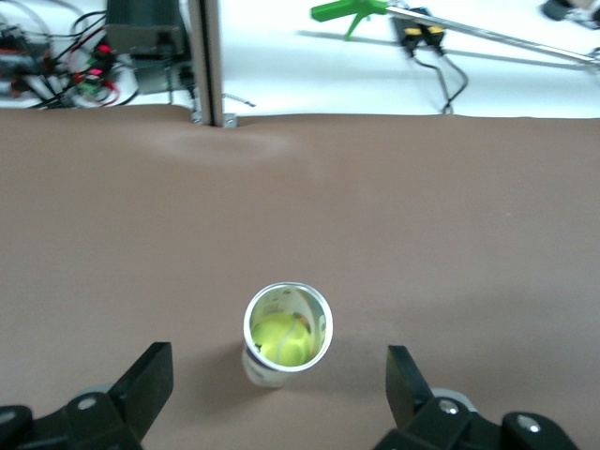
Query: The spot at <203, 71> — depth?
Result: 53.7 centimeters.
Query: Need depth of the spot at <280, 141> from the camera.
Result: The camera is 65.7 centimeters from the spot at <280, 141>.
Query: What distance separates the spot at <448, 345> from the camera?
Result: Depth: 53.0 centimeters.
